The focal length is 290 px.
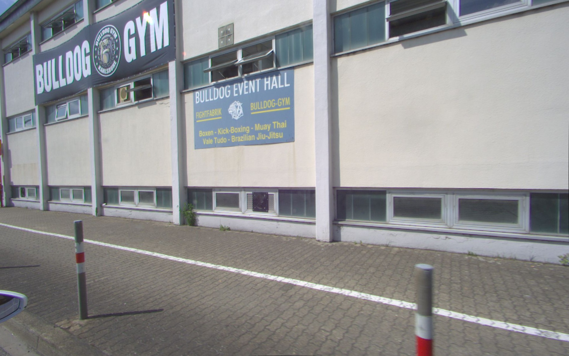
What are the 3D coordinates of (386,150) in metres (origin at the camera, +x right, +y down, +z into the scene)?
(1.79, -0.57, 5.15)

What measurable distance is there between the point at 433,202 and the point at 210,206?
513 cm

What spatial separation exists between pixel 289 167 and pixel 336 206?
1.28 metres

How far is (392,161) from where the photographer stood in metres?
5.10

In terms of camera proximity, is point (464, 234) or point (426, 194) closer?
point (464, 234)

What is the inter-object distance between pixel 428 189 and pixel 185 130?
6054mm

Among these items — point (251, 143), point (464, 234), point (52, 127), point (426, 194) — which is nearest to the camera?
point (464, 234)

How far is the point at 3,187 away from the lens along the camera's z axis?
14.4m

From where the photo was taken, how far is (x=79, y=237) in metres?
6.64

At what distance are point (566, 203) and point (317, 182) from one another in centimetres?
363

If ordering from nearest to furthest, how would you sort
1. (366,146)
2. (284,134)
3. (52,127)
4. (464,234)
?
1. (464,234)
2. (366,146)
3. (284,134)
4. (52,127)

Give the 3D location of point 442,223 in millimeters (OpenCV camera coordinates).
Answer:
(2593, 630, 4776)

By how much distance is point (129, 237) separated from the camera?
6.50 meters

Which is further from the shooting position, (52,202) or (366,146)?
(52,202)

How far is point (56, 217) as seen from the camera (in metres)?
10.1

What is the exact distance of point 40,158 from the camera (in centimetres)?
1227

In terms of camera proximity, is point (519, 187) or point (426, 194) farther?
point (426, 194)

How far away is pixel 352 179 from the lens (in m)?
5.48

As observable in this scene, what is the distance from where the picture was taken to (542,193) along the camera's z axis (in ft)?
13.5

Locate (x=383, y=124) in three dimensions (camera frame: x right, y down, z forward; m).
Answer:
(1.76, -1.01, 5.17)

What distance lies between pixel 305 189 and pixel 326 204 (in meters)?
0.64

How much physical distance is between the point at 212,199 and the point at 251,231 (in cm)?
145

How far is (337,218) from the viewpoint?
5675 millimetres
